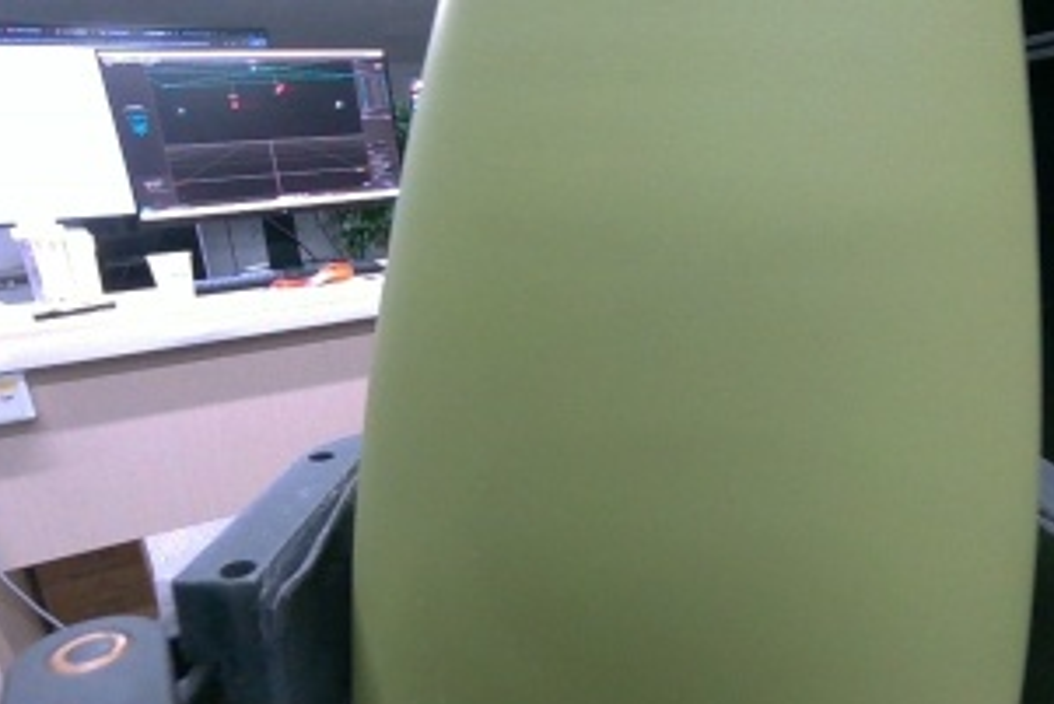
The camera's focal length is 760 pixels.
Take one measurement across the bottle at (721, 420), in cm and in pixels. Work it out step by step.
True size: about 5.7 cm
Edges: (369, 420), (1038, 420)
Size in the image = 1038 - 369 = 669 px
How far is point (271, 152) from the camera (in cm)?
173.7
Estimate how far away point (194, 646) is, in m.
0.069
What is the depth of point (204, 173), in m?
1.683
